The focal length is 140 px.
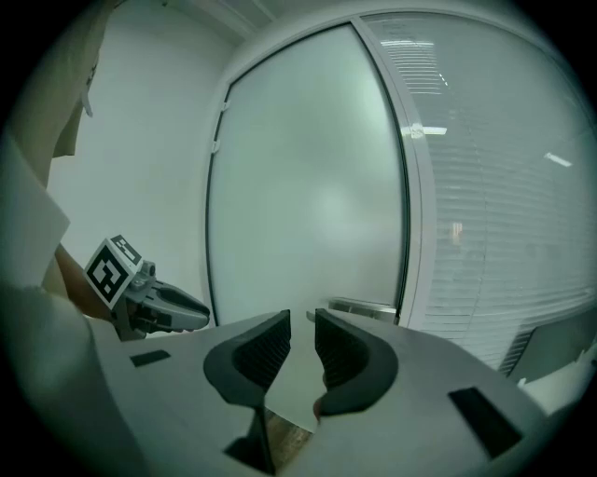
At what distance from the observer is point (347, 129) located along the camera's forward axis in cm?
32.4

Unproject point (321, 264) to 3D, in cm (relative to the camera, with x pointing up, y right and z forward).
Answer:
(-6.8, 5.7, 39.0)

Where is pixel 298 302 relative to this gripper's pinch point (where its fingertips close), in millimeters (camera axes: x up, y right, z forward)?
(-152, -3, 330)

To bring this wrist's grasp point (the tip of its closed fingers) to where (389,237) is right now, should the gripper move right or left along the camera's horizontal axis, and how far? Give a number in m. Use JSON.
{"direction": "right", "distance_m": 0.213}

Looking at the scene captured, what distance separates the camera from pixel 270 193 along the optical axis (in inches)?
18.42

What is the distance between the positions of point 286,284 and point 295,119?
1.906 feet

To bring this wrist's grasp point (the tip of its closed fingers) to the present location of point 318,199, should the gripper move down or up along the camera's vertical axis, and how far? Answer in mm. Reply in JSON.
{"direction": "up", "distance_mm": 167}

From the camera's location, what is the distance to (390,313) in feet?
0.921

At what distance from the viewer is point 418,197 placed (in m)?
0.243

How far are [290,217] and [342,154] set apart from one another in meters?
0.240

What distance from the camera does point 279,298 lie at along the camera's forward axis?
47.7 centimetres

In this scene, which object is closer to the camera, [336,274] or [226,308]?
[336,274]

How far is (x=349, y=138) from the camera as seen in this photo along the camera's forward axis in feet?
1.064

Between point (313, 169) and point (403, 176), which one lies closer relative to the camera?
point (403, 176)

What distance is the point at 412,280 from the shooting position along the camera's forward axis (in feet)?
0.839

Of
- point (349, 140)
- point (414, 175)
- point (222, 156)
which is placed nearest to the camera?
point (414, 175)

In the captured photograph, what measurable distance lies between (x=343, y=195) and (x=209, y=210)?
70.0 cm

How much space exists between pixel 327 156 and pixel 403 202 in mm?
236

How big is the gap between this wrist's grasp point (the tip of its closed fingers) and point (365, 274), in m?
0.279

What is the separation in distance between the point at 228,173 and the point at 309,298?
2.113 feet

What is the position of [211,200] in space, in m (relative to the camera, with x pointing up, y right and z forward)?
(0.215, -0.488, 0.670)

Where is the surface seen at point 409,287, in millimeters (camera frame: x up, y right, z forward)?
(-106, 242, 260)

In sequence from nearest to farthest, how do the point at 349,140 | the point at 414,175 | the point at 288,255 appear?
the point at 414,175 → the point at 349,140 → the point at 288,255

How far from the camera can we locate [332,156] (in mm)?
354

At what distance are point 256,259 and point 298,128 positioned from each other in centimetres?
49.7

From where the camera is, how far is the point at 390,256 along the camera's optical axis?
29.5 centimetres

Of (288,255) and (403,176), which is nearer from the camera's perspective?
(403,176)
